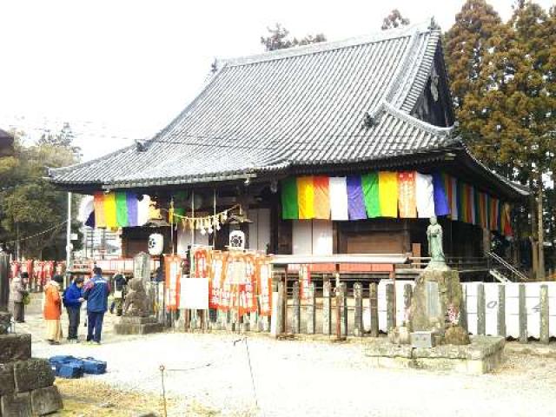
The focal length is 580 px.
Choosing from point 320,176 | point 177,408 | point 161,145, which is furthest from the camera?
point 161,145

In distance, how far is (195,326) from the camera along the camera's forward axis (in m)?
14.8

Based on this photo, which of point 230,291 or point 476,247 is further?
point 476,247

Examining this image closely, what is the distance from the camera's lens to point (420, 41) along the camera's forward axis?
2541cm

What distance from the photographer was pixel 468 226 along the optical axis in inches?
992

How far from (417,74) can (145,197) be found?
12.0 meters

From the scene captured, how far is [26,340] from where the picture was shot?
6273 mm

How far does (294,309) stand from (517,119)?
18.0 metres

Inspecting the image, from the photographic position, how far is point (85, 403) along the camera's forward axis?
6855 millimetres

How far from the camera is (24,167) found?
41500 mm

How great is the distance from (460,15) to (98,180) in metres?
21.0

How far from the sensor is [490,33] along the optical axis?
99.6 ft

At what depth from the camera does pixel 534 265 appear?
91.0ft

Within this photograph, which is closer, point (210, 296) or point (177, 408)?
point (177, 408)

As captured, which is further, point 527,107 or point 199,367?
point 527,107

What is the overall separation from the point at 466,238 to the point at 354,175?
8.00 meters

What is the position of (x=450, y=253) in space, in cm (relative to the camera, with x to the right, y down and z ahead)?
(663, 172, 2248)

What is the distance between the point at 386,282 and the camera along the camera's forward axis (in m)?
13.0

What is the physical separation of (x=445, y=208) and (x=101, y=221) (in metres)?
13.8

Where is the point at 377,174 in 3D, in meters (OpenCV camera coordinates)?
(3.28, -1.13, 19.25)

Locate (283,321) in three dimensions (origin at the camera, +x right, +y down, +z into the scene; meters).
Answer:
(0.13, 2.61, 13.57)

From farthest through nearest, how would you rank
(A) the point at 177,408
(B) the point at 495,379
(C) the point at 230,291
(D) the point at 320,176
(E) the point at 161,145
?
(E) the point at 161,145
(D) the point at 320,176
(C) the point at 230,291
(B) the point at 495,379
(A) the point at 177,408

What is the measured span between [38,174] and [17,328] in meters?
27.3
